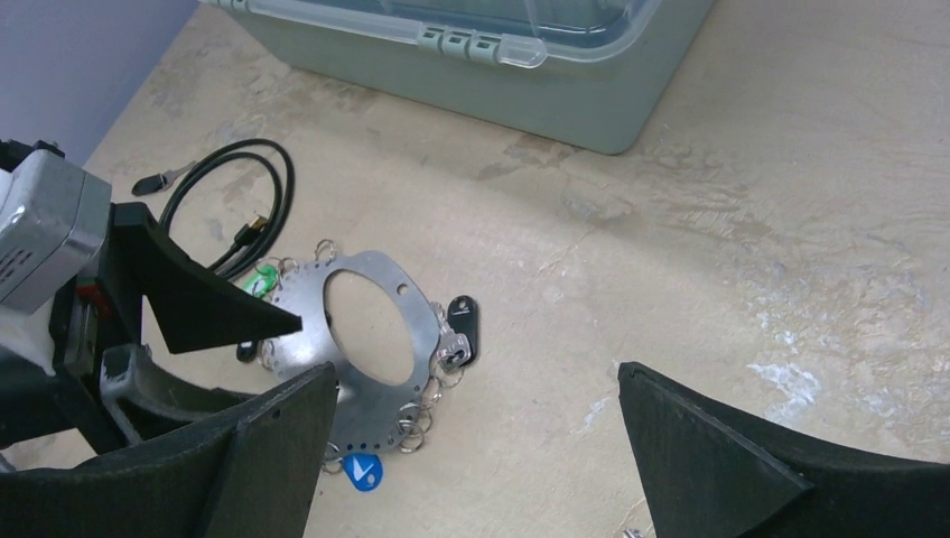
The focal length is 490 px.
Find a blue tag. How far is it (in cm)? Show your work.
Position in the image: (361, 464)
Edges: (362, 454), (362, 491)
Apparent span = 491 − 454 = 37 px
True span ≈ 2.2 cm
Depth = focal length × true span ÷ apparent span = 490 × 2.2 ÷ 37 = 29.1 cm
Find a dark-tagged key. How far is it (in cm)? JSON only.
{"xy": [463, 307], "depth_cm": 33.0}
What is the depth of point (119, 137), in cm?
58.7
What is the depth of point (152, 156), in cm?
54.4
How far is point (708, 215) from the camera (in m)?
0.299
